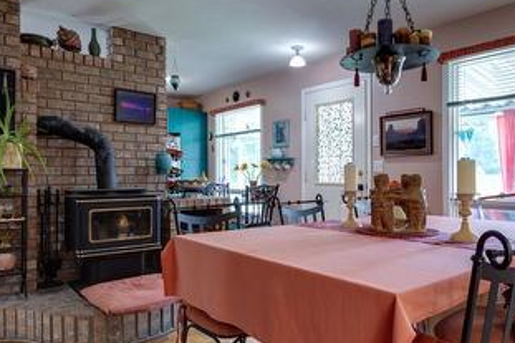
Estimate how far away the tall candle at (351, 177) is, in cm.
227.3
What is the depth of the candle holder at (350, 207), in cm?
222.3
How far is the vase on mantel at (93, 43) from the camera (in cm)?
368.8
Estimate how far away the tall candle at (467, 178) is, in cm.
170.0
